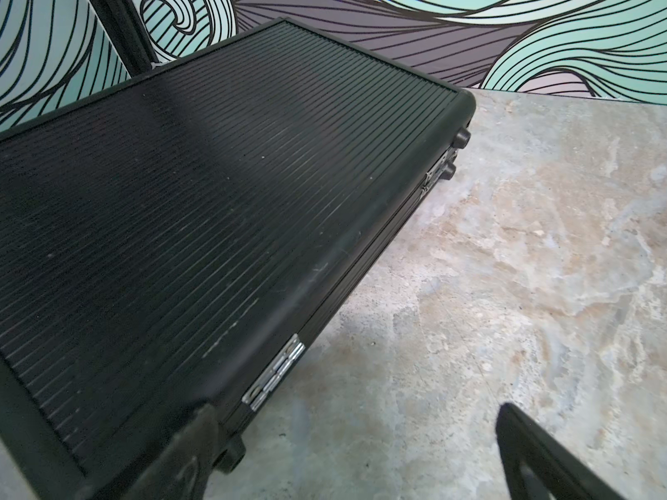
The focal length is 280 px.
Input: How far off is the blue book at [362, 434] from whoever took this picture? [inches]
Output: no blue book in view
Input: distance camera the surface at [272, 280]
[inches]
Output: 5.2
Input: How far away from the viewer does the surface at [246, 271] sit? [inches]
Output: 5.3
